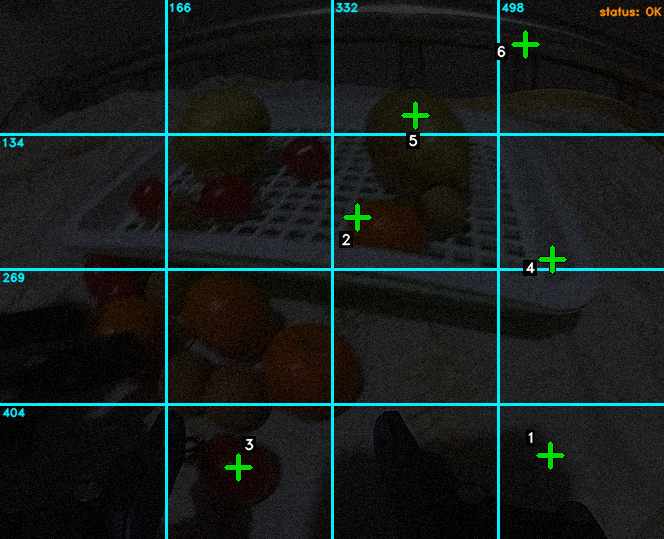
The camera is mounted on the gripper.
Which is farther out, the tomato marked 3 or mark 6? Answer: Mark 6.
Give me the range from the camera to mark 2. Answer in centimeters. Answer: 18.3 cm.
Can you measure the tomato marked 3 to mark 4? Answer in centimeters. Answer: 17.9 cm.
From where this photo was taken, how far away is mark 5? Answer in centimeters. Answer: 21.1 cm.
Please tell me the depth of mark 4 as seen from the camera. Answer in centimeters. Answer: 18.0 cm.
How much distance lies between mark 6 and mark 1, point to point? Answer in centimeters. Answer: 42.3 cm.
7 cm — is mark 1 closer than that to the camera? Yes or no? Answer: No.
